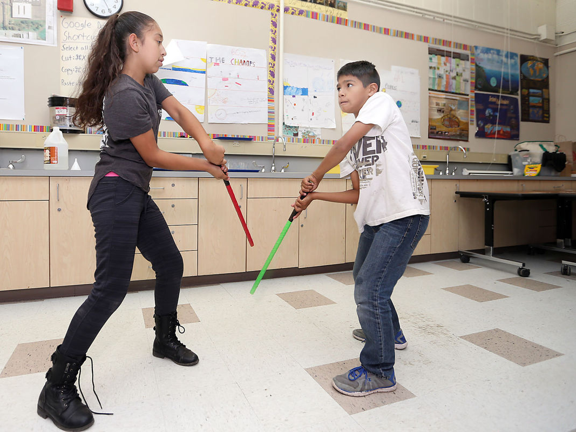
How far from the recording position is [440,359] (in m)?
1.63

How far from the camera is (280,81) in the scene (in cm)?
343

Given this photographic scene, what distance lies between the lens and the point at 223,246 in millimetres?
2766

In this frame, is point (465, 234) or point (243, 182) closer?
point (243, 182)

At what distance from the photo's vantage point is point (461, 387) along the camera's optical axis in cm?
140

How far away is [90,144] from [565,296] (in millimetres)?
3248

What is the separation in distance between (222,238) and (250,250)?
216 millimetres

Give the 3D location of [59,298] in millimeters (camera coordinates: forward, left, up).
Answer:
(2414, 1362, -493)

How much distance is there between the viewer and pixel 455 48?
4.28 meters

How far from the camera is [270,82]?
340 cm

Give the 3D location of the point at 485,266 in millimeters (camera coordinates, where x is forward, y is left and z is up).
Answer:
(3446, -1658, -425)

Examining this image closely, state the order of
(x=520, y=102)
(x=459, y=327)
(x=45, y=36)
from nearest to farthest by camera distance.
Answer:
(x=459, y=327) < (x=45, y=36) < (x=520, y=102)

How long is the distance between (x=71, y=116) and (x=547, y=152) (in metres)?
4.49

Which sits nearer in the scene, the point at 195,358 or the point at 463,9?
the point at 195,358

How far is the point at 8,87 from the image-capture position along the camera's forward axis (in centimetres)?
268

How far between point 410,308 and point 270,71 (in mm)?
2215

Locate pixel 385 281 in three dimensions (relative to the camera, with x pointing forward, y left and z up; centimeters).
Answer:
(136, -33, -22)

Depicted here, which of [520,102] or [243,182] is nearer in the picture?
[243,182]

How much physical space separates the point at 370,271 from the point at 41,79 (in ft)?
8.67

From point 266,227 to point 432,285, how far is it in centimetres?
121

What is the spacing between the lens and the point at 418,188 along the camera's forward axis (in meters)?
1.42

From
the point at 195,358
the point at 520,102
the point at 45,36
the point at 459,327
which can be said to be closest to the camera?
the point at 195,358

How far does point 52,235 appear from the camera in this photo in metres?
2.35
